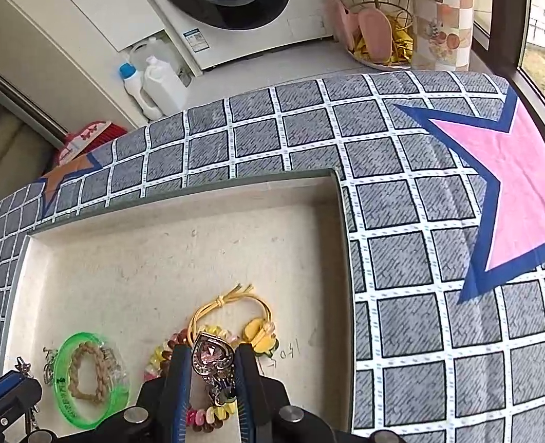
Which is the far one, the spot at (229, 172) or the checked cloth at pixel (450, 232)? spot at (229, 172)
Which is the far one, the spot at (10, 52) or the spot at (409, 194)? spot at (10, 52)
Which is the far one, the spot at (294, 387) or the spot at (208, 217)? spot at (208, 217)
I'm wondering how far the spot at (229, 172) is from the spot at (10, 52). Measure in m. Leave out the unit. 0.998
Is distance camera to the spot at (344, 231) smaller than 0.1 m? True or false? False
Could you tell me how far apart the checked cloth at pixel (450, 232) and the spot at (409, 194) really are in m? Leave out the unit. 0.038
